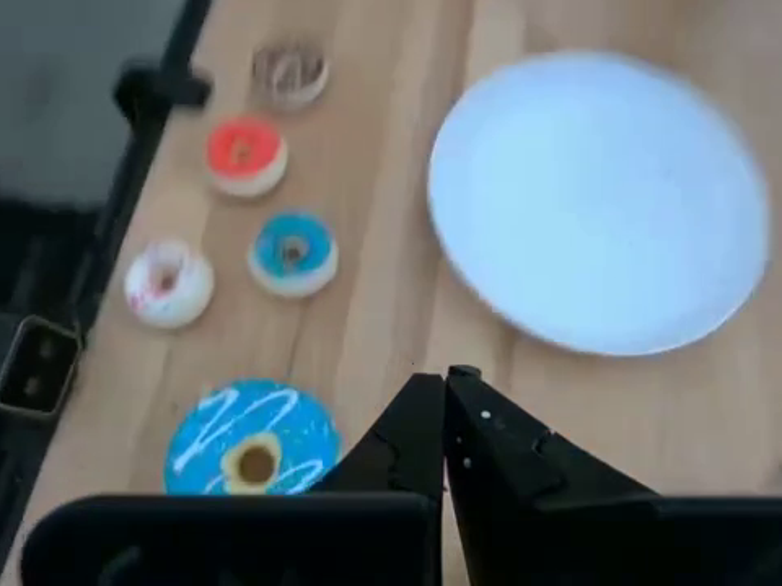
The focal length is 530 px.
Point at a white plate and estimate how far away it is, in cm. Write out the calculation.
Pixel: (600, 222)
Opposite edges: (429, 204), (768, 204)
Apparent size = 768 − 429 = 339 px
Real size ≈ 18.9 cm
Distance = focal length × real size ÷ apparent size = 530 × 18.9 ÷ 339 = 29.5 cm
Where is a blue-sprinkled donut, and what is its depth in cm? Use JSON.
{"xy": [254, 458], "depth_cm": 23.8}
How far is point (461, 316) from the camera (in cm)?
29.1
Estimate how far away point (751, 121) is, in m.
0.340
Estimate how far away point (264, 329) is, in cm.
28.4
